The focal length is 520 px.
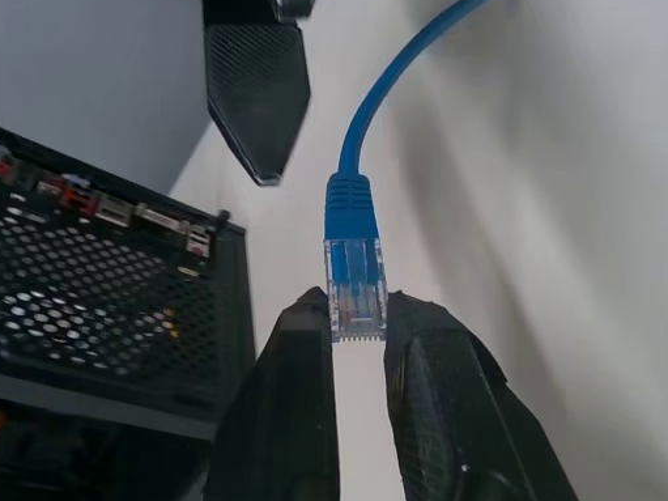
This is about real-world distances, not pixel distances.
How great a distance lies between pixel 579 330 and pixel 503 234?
4.2 cm

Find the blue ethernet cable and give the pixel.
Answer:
[354, 283]

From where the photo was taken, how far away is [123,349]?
245mm

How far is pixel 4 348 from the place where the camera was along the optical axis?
0.21 metres

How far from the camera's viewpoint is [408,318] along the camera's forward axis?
0.09 metres

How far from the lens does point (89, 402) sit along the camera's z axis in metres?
0.22

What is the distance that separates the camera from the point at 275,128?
0.13m

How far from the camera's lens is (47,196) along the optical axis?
294mm

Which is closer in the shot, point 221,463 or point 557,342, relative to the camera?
point 221,463

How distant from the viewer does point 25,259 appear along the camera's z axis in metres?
0.25

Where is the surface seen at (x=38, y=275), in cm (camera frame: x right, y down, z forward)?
(-14.6, 1.2, 24.8)

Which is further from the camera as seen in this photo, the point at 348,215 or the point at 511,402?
the point at 348,215

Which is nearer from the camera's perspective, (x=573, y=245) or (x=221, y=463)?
(x=221, y=463)

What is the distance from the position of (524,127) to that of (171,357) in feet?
0.64

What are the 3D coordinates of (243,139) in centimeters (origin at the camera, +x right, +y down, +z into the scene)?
(-2.3, -2.8, 13.0)

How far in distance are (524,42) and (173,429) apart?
0.731 ft

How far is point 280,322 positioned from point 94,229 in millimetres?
251

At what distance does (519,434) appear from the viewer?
0.06m
